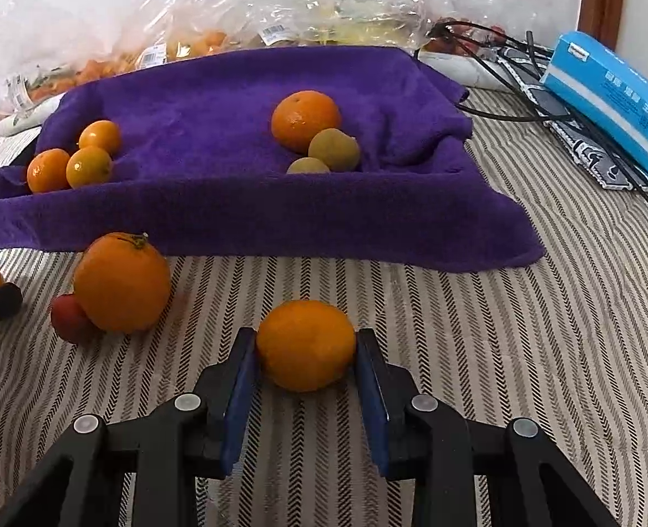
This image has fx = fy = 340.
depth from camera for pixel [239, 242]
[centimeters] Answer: That's 16 cm.
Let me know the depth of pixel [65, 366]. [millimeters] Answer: That's 122 mm.
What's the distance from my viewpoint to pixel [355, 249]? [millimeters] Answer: It's 155 mm away.
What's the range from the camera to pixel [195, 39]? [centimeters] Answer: Roughly 33 cm.
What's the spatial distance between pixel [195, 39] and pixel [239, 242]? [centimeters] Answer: Around 33 cm.
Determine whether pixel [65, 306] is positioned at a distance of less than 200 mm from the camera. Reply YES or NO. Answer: YES.
